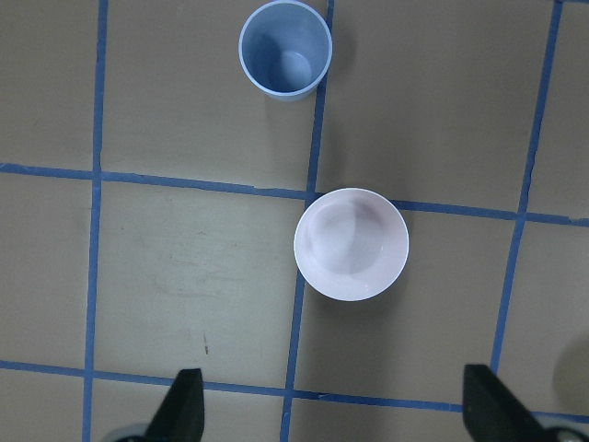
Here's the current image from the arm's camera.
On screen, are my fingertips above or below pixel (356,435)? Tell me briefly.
The fingertips appear above pixel (356,435) in the photo.
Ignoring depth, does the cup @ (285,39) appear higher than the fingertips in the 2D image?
Yes.
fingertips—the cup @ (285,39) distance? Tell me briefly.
Distance from the fingertips to the cup @ (285,39): 374 mm.
